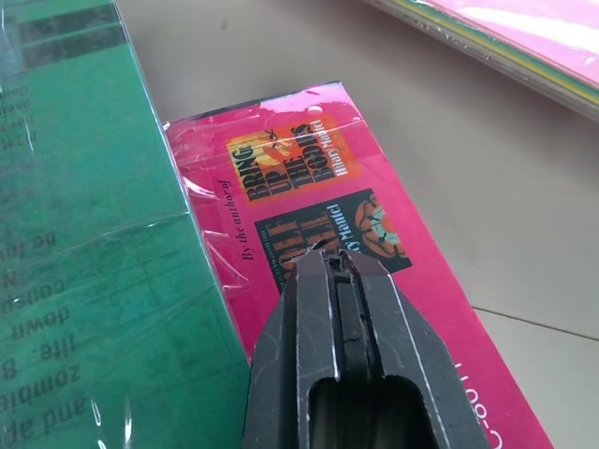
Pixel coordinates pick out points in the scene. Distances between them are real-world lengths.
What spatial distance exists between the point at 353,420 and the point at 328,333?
0.051ft

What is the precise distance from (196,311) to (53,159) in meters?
0.066

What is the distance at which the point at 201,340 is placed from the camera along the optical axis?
3.44 inches

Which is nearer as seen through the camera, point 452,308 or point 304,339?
point 304,339

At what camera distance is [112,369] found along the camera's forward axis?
8.5 centimetres

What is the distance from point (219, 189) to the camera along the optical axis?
12.6cm

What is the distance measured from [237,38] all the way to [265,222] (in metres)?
0.108

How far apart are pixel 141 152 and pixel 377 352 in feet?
0.290

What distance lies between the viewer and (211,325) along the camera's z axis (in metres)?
0.089

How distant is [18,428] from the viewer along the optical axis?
0.263 ft

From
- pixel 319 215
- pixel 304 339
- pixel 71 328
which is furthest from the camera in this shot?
pixel 319 215

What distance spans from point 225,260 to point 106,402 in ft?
0.158

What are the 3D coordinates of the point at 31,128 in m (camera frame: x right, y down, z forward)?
(-0.082, -0.031, 0.115)

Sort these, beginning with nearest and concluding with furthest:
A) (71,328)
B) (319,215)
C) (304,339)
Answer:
(304,339)
(71,328)
(319,215)

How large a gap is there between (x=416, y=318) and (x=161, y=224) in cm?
6.9

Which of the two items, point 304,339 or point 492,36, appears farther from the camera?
point 492,36

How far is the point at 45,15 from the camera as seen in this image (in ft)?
0.454

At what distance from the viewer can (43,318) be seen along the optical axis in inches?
3.54

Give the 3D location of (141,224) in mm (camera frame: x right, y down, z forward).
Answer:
(-41, 0, 100)

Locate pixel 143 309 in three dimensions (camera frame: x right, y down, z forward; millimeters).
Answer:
(-37, 21, 91)

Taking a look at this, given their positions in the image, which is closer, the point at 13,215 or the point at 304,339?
the point at 304,339

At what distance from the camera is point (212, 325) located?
89mm

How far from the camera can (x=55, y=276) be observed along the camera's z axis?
0.094 metres
